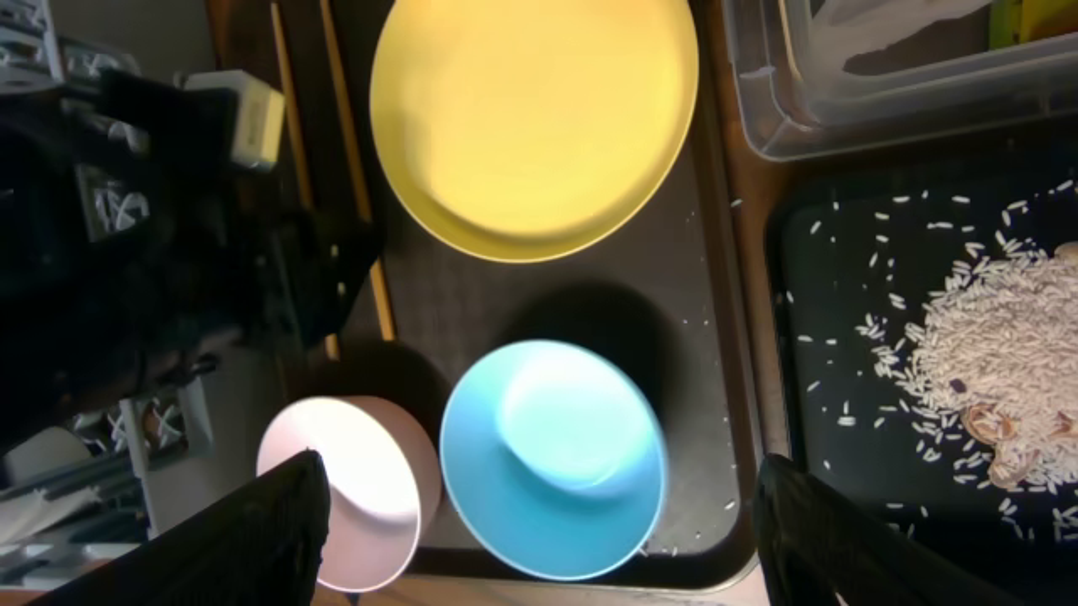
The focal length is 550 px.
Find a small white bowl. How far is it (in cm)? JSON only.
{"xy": [364, 480], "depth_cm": 36.7}
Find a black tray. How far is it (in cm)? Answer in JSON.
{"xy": [881, 473], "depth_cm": 26.5}
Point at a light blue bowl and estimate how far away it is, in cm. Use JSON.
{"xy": [551, 435], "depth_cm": 31.9}
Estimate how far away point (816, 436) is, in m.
0.274
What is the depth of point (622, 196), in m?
0.291
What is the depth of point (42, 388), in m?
0.185
